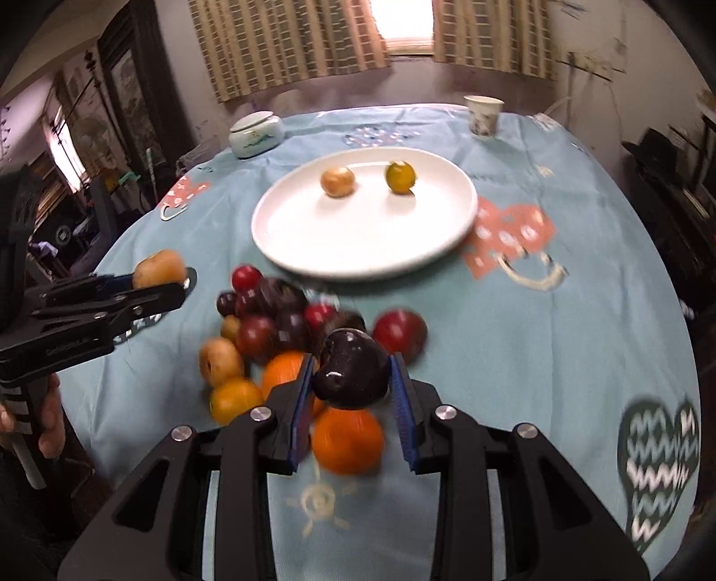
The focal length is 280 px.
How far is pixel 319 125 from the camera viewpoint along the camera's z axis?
593mm

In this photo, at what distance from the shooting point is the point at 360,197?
0.333 metres

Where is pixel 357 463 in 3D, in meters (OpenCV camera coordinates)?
(0.002, 0.096, 0.132)

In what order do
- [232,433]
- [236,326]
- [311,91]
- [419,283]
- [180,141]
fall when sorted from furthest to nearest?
[180,141] > [311,91] > [419,283] > [236,326] > [232,433]

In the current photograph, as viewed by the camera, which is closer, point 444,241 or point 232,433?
point 232,433

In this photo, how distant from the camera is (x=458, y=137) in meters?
0.431

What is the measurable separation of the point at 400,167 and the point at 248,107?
1.327 meters

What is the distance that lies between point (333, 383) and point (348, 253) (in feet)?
0.614

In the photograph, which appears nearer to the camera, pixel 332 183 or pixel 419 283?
pixel 419 283

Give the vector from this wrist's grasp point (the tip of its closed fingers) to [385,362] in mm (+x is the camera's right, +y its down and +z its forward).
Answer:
(12, -7, -17)

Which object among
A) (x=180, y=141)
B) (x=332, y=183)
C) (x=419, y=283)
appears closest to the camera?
(x=419, y=283)

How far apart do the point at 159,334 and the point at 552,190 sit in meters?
0.528

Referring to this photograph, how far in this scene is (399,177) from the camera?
11.91 inches

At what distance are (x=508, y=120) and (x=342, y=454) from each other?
2.234ft

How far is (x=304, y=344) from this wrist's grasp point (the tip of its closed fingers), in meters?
0.067

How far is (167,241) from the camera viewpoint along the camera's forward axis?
38.3 cm

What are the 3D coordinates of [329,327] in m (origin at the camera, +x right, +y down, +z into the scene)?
(-0.017, 0.024, 0.186)

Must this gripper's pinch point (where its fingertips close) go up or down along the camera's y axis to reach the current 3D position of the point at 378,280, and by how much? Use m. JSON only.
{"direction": "up", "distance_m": 0.047}

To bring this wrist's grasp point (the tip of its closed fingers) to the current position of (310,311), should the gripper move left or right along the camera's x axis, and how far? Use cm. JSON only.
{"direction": "left", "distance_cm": 3.4}

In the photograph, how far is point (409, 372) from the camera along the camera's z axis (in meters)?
0.191

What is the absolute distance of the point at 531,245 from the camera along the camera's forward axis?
243mm

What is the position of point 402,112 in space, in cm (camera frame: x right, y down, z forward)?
(11.6, -43.2, 55.2)

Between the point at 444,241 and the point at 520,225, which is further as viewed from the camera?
the point at 520,225

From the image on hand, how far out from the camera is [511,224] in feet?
0.873

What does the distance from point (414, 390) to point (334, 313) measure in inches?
4.54

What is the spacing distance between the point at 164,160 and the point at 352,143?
58.60 inches

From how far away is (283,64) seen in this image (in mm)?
874
